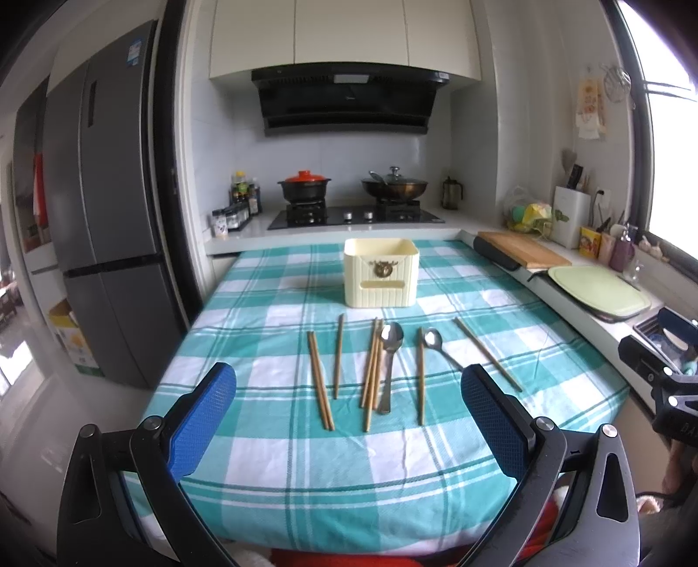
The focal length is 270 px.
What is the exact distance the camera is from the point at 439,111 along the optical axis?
129.0 centimetres

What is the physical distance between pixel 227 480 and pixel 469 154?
5.165ft

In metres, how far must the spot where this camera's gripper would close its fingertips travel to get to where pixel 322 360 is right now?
0.342

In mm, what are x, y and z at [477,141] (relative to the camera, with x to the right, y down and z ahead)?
(664, -747, 1109)

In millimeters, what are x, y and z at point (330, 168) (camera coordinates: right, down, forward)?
(-95, -675, 1410)

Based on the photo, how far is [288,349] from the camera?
483mm

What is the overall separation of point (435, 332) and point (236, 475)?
0.407 meters

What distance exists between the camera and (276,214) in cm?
135.4

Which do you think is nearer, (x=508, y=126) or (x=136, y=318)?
(x=508, y=126)

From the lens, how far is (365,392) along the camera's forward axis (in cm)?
38.3

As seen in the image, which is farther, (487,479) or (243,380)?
(243,380)

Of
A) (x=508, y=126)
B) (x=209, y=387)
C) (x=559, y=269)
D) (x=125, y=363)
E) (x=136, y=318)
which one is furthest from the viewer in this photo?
(x=125, y=363)

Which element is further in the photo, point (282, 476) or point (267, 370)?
point (267, 370)

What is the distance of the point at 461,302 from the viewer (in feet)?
2.022

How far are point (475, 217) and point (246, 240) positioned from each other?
108.0cm

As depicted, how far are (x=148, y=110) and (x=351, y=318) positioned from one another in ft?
3.372

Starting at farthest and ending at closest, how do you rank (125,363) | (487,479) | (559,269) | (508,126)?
1. (125,363)
2. (508,126)
3. (559,269)
4. (487,479)

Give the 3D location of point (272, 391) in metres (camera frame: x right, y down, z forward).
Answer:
(-0.116, 0.161, 0.389)

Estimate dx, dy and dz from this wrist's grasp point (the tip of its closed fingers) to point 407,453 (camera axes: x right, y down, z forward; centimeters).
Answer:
(7.5, 16.9, 15.3)

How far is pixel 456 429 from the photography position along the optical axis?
30.7 cm

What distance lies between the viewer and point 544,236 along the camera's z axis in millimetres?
912

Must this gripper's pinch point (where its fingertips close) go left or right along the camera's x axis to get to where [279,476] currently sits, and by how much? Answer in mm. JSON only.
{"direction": "left", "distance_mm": 79}

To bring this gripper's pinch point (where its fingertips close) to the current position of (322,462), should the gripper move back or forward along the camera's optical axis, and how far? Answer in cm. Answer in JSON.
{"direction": "forward", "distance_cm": 14.7}

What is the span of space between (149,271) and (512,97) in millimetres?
1787

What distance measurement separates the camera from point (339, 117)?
1189 millimetres

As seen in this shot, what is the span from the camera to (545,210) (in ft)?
2.804

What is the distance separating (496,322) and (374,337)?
0.282m
